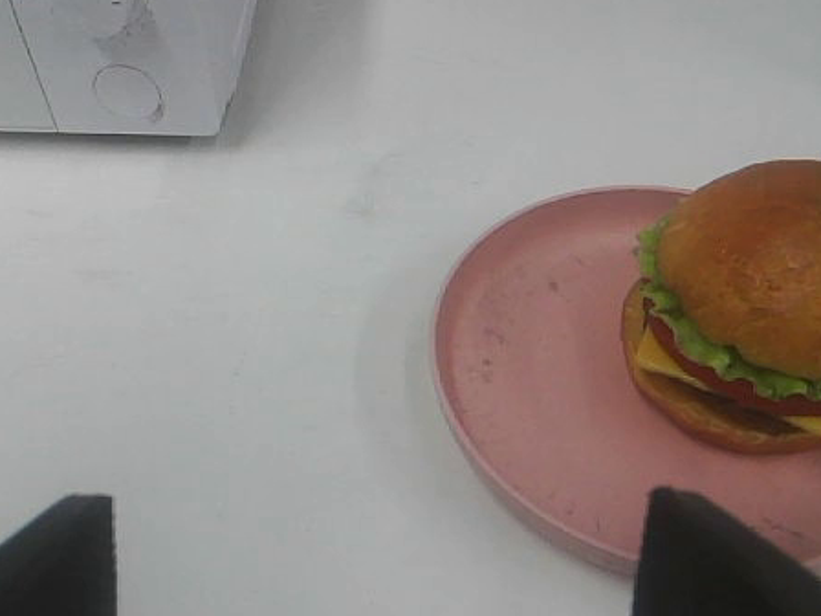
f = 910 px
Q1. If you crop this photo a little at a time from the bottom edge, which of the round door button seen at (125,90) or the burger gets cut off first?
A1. the burger

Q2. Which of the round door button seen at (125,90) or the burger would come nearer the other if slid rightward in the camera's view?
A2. the round door button

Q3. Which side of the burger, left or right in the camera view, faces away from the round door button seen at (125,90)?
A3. right

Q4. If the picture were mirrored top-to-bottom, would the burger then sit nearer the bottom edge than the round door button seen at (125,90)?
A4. no

